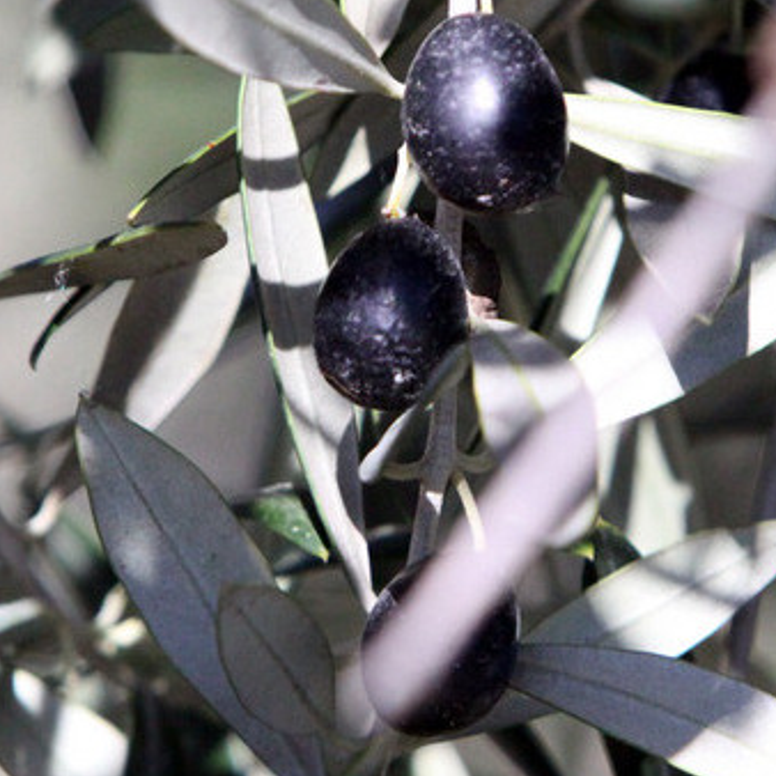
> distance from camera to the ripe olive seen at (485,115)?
In this image, the depth of the ripe olive seen at (485,115) is roughly 0.207 meters.
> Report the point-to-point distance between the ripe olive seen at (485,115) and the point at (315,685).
In the real scene, the ripe olive seen at (485,115) and the point at (315,685) are separated by 0.070 meters, point to point.
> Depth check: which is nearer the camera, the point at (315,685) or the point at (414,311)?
For the point at (315,685) versus the point at (414,311), closer to the camera is the point at (414,311).
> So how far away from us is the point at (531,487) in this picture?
Looking through the camera, the point at (531,487) is about 0.198 meters away.
